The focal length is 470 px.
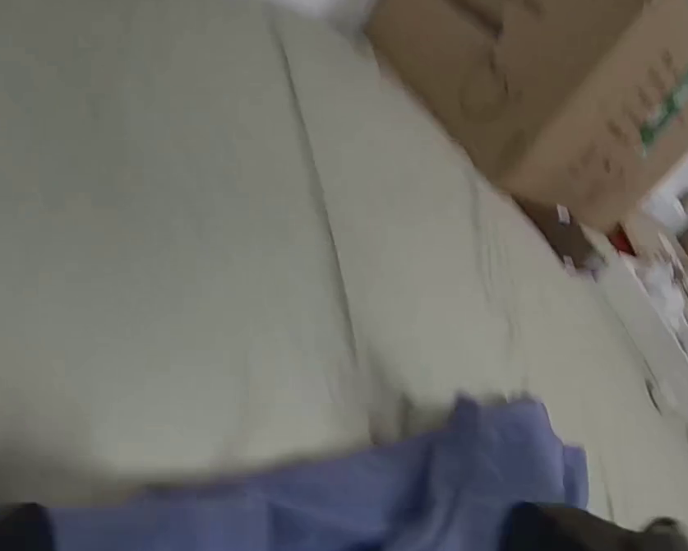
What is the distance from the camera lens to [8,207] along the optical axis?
22.7 centimetres

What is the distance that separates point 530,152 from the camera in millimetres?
721

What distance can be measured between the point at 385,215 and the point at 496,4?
60.7 centimetres

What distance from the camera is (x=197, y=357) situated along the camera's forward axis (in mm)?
243

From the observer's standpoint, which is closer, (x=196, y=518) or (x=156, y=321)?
(x=196, y=518)

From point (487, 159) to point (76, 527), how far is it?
79.1 centimetres

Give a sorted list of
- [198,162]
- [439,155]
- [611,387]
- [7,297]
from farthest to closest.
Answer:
1. [439,155]
2. [611,387]
3. [198,162]
4. [7,297]

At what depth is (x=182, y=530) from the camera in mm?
159

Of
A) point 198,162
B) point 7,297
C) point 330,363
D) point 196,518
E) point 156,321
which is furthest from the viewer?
point 198,162

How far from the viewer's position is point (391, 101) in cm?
71.2

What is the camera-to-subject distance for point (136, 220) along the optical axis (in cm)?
27.7

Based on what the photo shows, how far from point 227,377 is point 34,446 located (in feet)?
0.357

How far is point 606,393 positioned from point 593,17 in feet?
1.852

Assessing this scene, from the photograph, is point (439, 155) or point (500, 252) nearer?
point (500, 252)

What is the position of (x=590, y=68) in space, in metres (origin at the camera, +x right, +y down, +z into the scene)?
(0.392, -0.321, 0.631)

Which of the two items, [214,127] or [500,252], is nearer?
[214,127]

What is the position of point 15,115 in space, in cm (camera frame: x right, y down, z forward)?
(-23.4, -12.2, 27.1)

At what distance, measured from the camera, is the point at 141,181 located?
301 mm

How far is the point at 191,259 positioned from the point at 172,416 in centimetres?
10.7

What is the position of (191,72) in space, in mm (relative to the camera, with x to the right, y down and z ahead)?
(-150, -211, 435)

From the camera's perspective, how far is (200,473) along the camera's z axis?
0.204 meters

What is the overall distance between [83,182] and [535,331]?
45.4 cm

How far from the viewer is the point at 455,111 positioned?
842 millimetres
